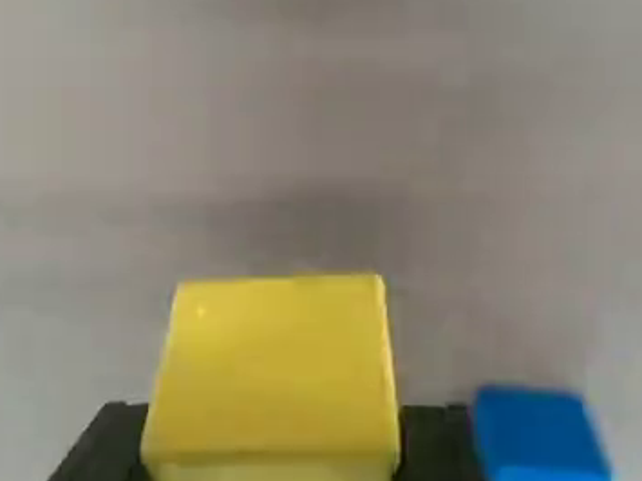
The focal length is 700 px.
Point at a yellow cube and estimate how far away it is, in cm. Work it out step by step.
Pixel: (277, 393)
Edge pixels: (145, 424), (398, 424)
Size in pixels = 398 - 145 = 253 px
Physical size: about 4.5 cm
Distance from the camera = focal length * physical size / size in pixels = 700 * 4.5 / 253 = 12.5 cm
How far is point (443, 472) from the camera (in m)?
0.12
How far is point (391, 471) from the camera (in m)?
0.12
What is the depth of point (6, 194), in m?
0.28
